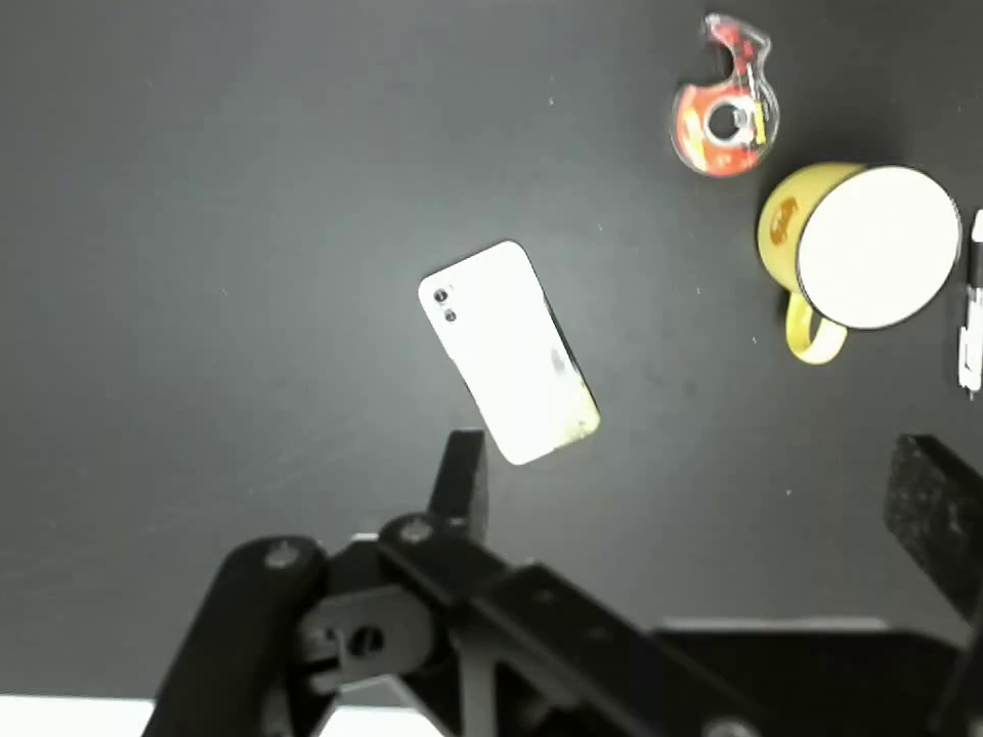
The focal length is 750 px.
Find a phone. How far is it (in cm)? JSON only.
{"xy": [512, 348], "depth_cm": 51.5}
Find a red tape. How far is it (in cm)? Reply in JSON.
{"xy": [739, 86], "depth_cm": 46.2}
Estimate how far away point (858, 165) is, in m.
0.454
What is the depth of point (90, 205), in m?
0.464
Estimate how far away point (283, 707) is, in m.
0.087
